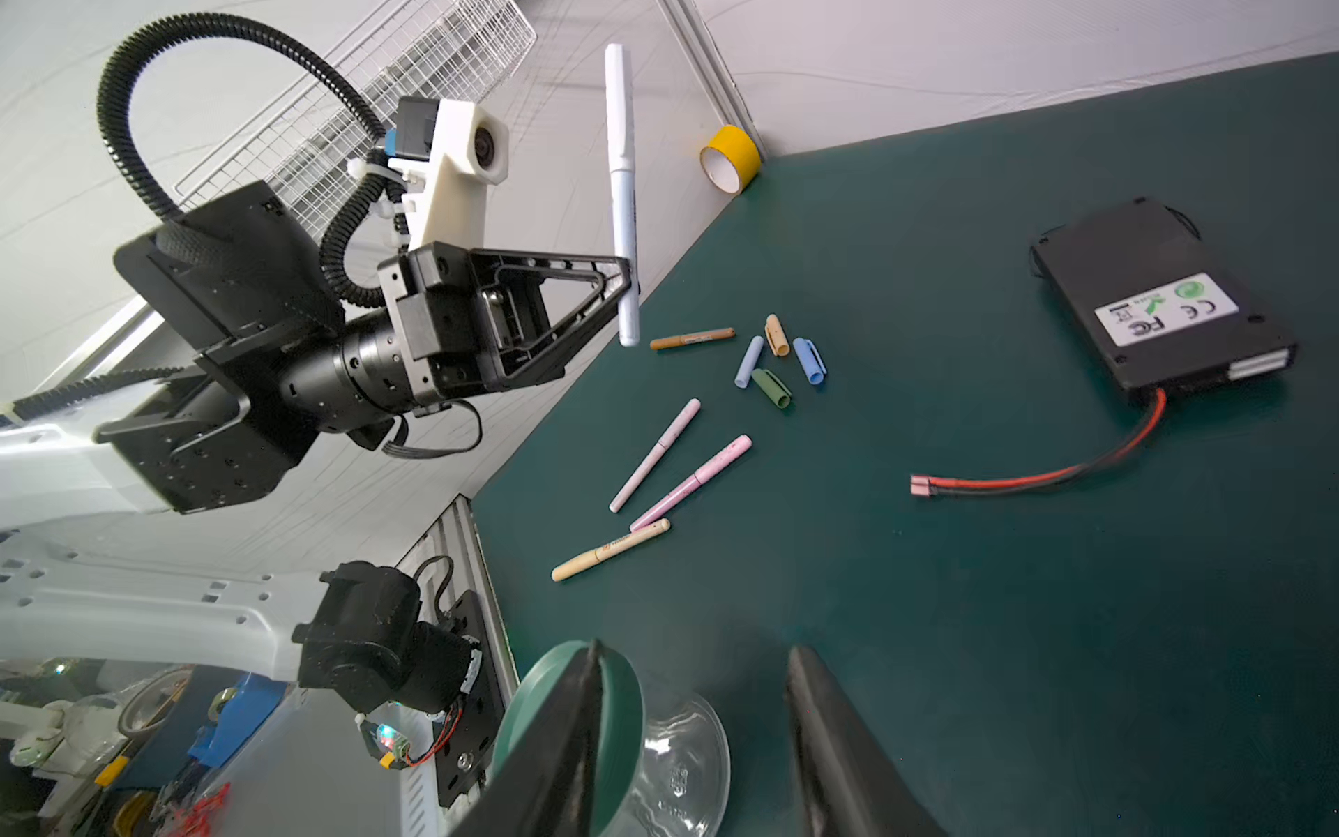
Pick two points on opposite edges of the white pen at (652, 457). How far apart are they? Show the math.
True size ≈ 13.8 cm
Edges: (611, 510), (698, 400)
Size in pixels = √((698 - 611)² + (510 - 400)²) = 140 px
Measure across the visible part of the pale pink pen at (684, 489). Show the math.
True size ≈ 13.7 cm
Edges: (631, 531), (750, 438)
Size in pixels = √((750 - 631)² + (531 - 438)²) = 151 px
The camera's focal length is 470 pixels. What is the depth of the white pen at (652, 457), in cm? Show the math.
Depth = focal length × true size / size in pixels = 470 × 13.8 / 140 = 46.3 cm
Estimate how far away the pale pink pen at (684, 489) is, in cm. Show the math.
Depth = focal length × true size / size in pixels = 470 × 13.7 / 151 = 42.6 cm
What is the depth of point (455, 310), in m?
0.225
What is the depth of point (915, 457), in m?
0.327
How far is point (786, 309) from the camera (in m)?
0.520
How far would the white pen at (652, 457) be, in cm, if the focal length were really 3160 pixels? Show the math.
Depth = focal length × true size / size in pixels = 3160 × 13.8 / 140 = 311.5 cm
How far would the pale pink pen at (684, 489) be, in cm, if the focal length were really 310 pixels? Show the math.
Depth = focal length × true size / size in pixels = 310 × 13.7 / 151 = 28.1 cm
